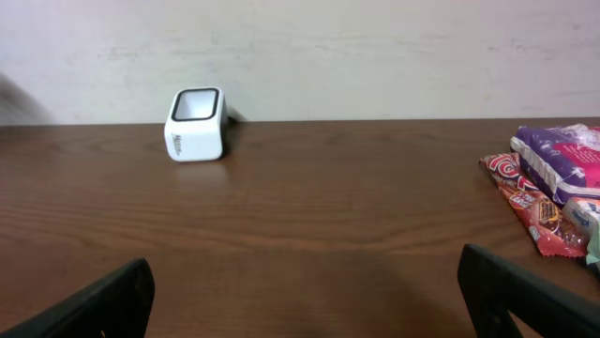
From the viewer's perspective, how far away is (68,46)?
0.580 meters

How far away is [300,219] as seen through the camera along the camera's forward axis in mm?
364

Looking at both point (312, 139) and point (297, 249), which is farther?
point (312, 139)

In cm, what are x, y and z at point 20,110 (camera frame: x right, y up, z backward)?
(-60.8, 12.6, -66.2)

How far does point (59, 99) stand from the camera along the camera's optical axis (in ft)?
2.103

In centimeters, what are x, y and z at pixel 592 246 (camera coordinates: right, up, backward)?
(27.7, -7.4, -28.2)

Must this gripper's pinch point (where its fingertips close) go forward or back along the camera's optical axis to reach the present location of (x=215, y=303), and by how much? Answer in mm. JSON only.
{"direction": "forward", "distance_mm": 177}

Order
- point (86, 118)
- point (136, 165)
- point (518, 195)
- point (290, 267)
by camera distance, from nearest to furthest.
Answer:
point (290, 267) < point (518, 195) < point (136, 165) < point (86, 118)

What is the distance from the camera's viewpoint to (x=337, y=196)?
398mm

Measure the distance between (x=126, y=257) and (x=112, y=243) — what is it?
0.034 meters

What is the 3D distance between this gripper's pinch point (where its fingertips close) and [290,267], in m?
0.218

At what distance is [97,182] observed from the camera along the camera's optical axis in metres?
0.458

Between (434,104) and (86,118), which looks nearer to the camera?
(434,104)

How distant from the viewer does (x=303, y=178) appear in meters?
0.438

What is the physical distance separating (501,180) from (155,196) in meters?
0.458

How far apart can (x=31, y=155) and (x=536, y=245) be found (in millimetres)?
776

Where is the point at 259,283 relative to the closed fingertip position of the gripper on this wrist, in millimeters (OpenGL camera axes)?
(-36, -75, -194)

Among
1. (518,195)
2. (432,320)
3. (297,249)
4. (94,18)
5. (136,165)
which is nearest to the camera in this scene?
(432,320)

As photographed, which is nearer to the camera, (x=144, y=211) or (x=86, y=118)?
(x=144, y=211)

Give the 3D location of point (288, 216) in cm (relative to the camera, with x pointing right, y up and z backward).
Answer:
(-1.1, -5.9, -37.0)

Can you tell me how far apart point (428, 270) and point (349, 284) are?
0.259 ft

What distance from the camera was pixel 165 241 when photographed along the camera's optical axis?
1.122 feet

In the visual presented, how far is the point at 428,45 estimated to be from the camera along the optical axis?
525 mm

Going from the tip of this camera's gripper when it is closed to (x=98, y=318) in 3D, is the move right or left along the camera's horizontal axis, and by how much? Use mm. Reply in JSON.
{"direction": "left", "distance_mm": 47}

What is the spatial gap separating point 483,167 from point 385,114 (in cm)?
21.0

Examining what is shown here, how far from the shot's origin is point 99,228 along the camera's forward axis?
14.43 inches

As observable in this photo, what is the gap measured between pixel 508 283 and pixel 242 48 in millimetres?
562
